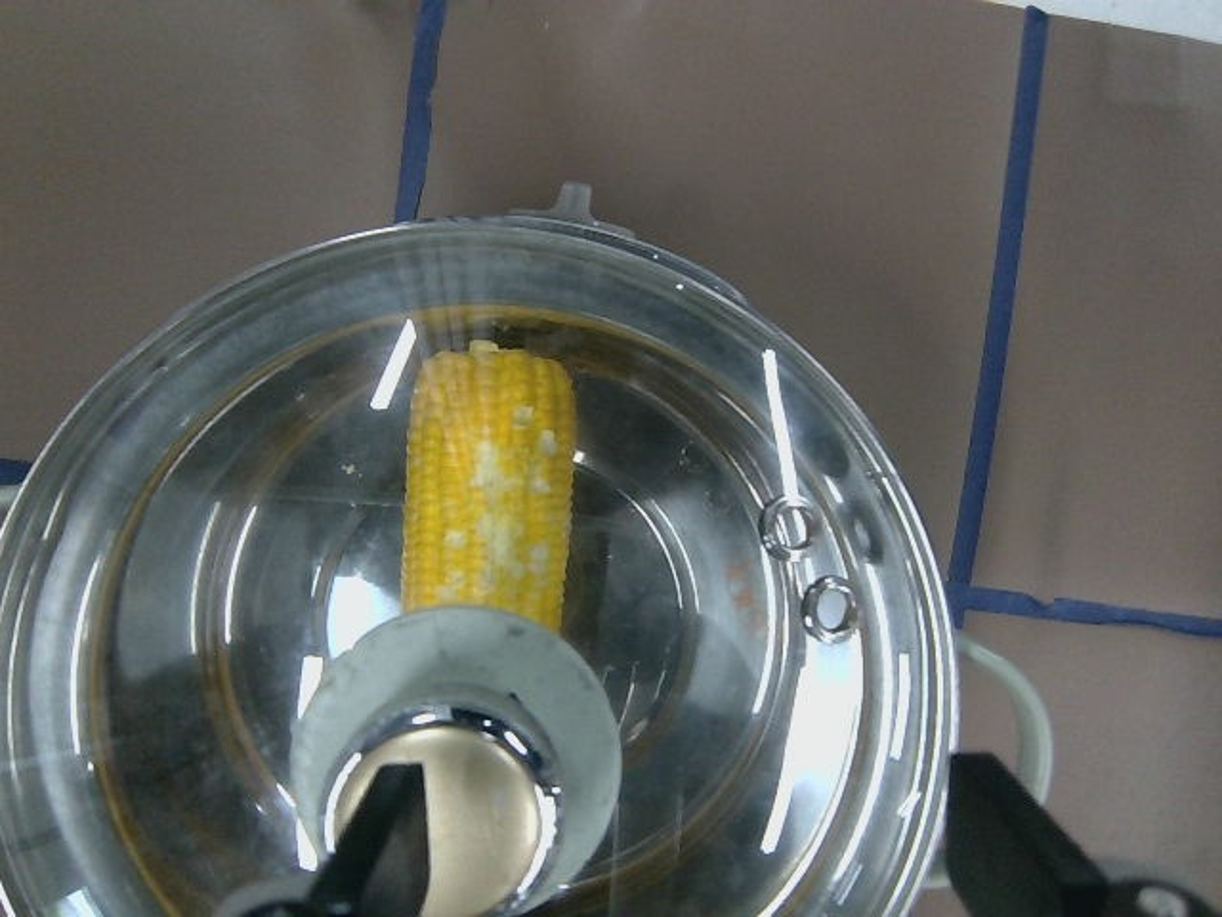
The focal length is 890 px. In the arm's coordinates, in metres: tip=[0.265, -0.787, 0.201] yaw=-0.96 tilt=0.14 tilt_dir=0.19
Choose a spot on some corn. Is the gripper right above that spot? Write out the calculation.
Corn: at (493, 411)
Going straight down, the gripper lands at: (625, 624)
Offset right in the picture: about -0.040 m
Offset up in the picture: about 0.073 m
Picture right, in the arm's axes = (cos(yaw), sin(yaw)) = (cos(-0.96), sin(-0.96)) = (0.574, -0.819)
Picture up, in the arm's axes = (-sin(yaw), cos(yaw)) = (0.819, 0.574)
Move = offset right * picture right + offset up * picture up = -0.040 * (0.574, -0.819) + 0.073 * (0.819, 0.574) = (0.037, 0.075) m
Target = tip + move = (0.265, -0.787) + (0.037, 0.075) = (0.302, -0.712) m
Length of the move = sqrt(0.037^2 + 0.075^2) = 0.084 m
Lined up (within 0.02 m)? 0.084 >= 0.02, so no
